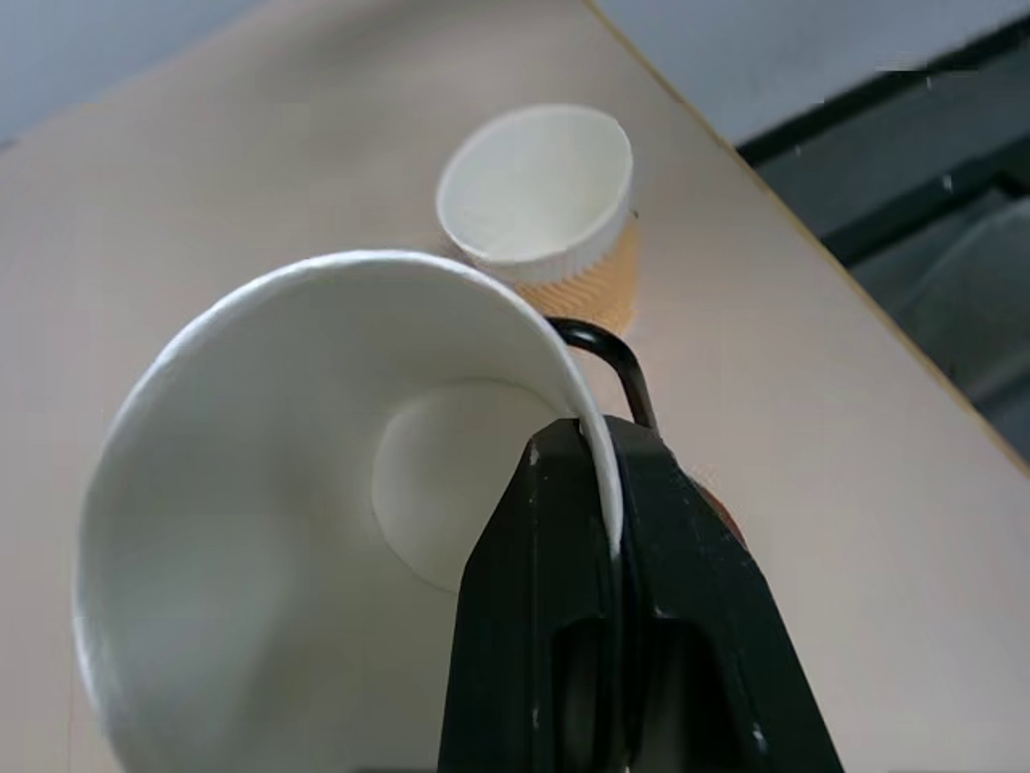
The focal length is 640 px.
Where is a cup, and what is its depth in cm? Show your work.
Location: (535, 194)
Endpoints: (440, 219), (634, 219)
Span in pixels = 634 - 440 = 194 px
Actual span ~ 7.0 cm
Distance = focal length * actual span / span in pixels = 640 * 7.0 / 194 = 23.1 cm
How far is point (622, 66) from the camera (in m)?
0.356
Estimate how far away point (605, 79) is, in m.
0.355
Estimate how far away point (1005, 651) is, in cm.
19.8
